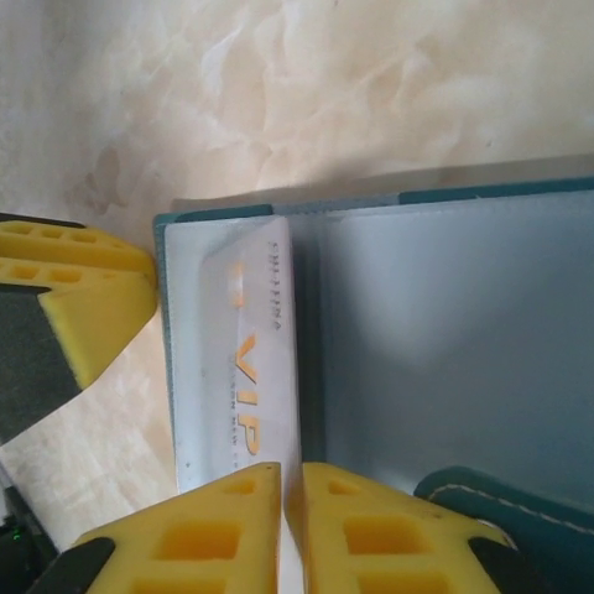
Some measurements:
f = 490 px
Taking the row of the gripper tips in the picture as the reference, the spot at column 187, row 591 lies below it.
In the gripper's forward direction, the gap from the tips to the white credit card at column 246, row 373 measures 2.9cm.
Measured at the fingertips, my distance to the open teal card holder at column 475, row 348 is 4.3cm.
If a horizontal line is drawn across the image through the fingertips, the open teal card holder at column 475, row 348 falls above it.
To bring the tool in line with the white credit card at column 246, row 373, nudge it left.
